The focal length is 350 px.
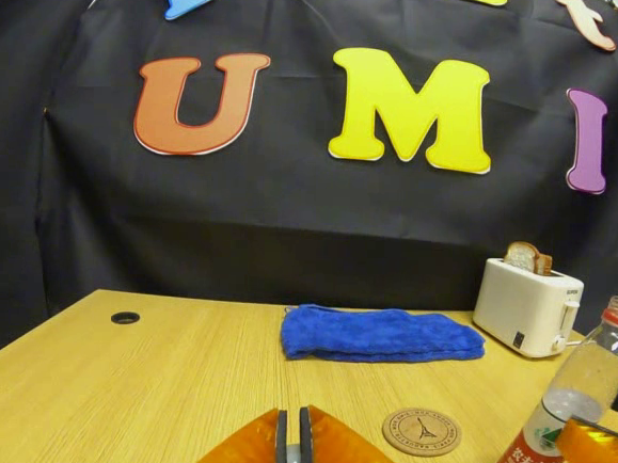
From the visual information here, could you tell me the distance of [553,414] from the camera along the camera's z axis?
0.153 meters

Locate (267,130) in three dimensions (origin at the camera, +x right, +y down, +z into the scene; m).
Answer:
(-0.082, -0.236, 0.669)

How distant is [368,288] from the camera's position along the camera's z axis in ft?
2.222

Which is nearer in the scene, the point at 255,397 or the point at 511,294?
the point at 255,397

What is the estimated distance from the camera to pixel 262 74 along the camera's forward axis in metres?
0.676

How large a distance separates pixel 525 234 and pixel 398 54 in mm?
520

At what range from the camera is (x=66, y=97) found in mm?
632

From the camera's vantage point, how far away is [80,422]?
0.236 m

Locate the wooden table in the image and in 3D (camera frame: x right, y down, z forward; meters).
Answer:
(75,404), at (-0.259, 0.208, 0.263)

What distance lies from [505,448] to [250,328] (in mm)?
452

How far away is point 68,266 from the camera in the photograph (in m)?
0.678

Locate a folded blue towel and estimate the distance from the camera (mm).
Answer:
[379, 333], 503 mm

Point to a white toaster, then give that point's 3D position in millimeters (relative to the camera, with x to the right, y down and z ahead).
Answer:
(526, 306), at (374, 132, 483)

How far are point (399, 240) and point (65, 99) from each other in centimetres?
87.8

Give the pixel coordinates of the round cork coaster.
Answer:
[422, 432]

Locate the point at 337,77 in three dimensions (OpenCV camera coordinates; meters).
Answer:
(0.063, -0.376, 0.659)

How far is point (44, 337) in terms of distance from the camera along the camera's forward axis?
1.297 feet

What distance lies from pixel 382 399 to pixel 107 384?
0.344 meters

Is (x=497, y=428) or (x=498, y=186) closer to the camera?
(x=497, y=428)

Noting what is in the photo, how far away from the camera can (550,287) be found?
44.6cm

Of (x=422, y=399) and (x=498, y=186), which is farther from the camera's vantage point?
(x=498, y=186)
